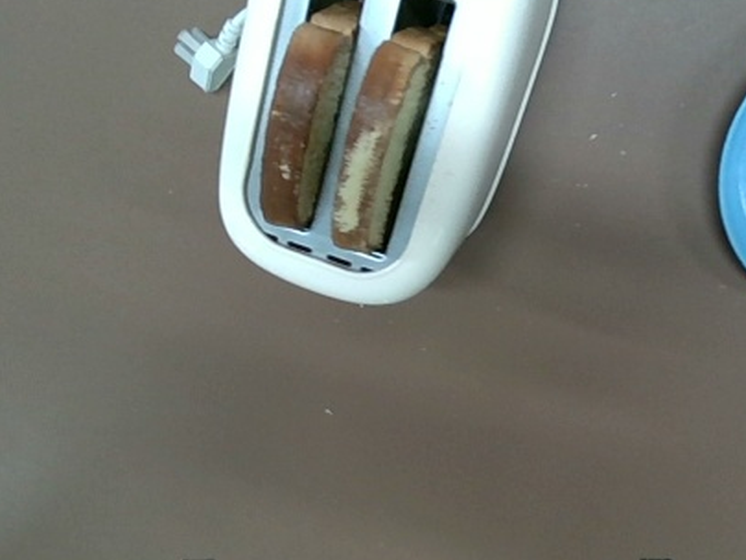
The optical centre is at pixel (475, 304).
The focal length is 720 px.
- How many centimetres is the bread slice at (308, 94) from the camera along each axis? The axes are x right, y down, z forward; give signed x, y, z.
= (-7.3, -9.1, 31.0)
